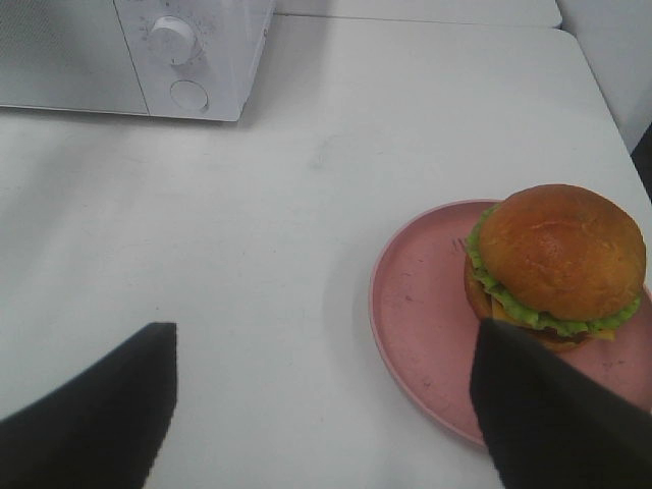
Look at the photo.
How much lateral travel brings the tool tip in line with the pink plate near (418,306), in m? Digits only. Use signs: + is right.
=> +0.076
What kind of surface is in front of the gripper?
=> A smooth white surface
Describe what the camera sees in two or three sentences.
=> A burger with lettuce sits on a round pink plate on a white surface. A silver-grey object with a round knob is partly visible at the top left. Two dark, blurry gripper fingers reach in from the bottom of the view.
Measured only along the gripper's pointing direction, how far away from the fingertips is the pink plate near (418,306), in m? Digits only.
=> 0.239
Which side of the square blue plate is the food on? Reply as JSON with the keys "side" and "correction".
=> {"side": "right", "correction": "The plate is round and pink, not square and blue."}
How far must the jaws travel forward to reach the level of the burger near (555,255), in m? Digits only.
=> 0.169
